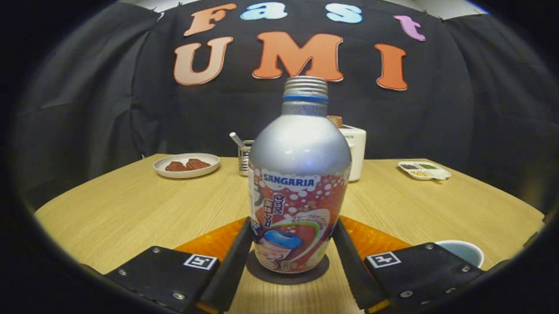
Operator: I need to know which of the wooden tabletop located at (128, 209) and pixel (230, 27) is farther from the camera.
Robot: Pixel (230, 27).
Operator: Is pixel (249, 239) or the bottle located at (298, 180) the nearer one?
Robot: The bottle located at (298, 180).
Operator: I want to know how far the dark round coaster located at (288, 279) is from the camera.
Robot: 14.5 cm.
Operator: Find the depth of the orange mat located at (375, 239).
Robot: 9.8 cm.
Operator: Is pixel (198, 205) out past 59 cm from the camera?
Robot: No.
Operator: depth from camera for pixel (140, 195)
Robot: 33.0 cm.
